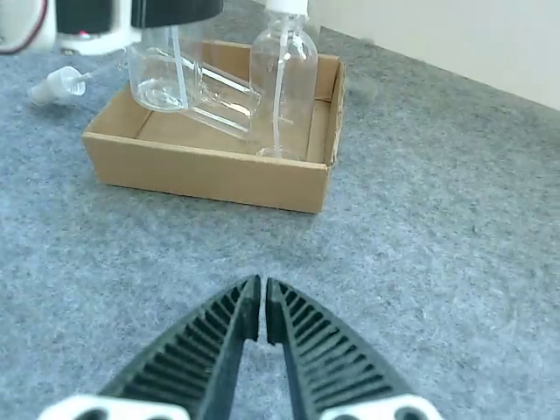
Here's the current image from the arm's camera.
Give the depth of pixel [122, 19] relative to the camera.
around 15.8 cm
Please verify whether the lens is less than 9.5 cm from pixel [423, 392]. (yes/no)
no
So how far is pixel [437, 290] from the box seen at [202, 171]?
around 15.6 cm
